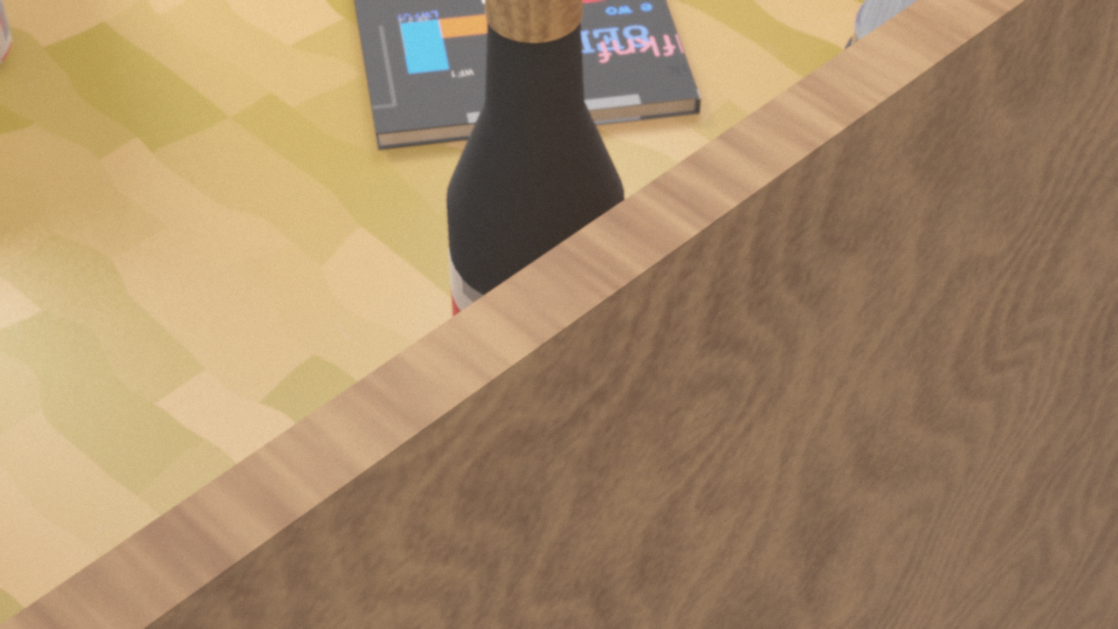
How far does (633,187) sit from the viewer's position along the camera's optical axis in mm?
829

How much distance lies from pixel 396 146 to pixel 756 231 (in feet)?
1.351

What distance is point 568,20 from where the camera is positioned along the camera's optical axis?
0.556m

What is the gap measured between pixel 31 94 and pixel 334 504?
0.546 meters

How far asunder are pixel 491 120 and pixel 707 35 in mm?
339

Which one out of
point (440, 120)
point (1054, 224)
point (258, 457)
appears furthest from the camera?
point (440, 120)

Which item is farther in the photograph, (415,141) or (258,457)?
(415,141)

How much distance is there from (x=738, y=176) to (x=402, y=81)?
1.432ft

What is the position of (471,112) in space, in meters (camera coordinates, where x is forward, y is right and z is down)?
(0.849, -0.040, -0.092)

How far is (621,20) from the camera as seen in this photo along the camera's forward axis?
2.941 feet

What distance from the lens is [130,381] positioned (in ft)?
2.456

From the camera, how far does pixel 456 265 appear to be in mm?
627

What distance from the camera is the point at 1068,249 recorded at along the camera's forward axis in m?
0.634

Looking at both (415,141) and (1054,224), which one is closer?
(1054,224)

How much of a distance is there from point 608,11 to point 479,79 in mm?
80

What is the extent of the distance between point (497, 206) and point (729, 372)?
13.4 cm

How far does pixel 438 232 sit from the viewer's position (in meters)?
0.809

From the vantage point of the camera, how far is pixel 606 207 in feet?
1.993

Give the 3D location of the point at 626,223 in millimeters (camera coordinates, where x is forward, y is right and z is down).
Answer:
(438, 16, -22)

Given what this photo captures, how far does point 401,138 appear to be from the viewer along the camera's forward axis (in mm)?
846

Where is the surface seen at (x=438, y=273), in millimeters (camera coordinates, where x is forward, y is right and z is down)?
(792, -51, -18)

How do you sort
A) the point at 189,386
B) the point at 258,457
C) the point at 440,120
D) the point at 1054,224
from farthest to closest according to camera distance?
the point at 440,120 > the point at 189,386 > the point at 1054,224 > the point at 258,457
